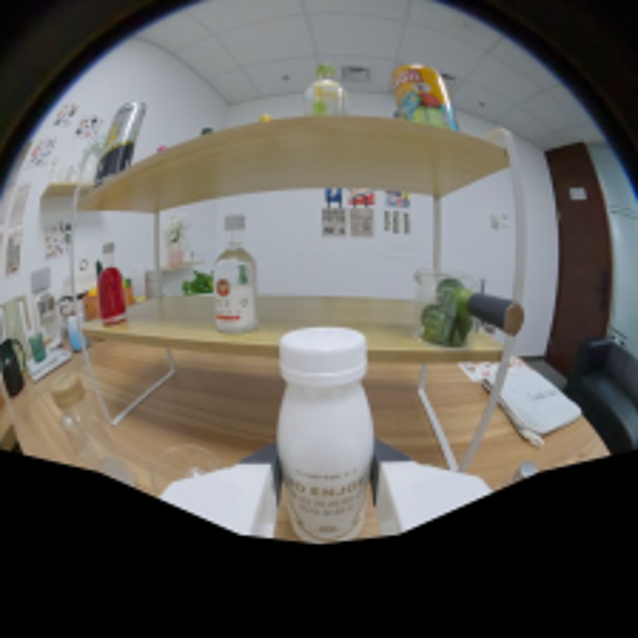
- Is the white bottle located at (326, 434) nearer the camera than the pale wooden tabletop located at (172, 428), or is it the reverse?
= white bottle
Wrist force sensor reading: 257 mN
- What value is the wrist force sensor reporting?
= 257 mN.
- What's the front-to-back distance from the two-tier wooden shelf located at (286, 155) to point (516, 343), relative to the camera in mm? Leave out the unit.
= 1786
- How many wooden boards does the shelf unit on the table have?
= Two boards.
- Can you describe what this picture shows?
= A wide-angle view shows a white bottle between the gripper's jaws, in front of a wooden shelf holding bottles, a can and a clear container with something green in it.
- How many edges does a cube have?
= A cube has twelve edges.
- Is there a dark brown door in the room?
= Yes, a dark brown door is on the right side of the room.
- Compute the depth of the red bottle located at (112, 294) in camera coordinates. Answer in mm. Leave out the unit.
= 213
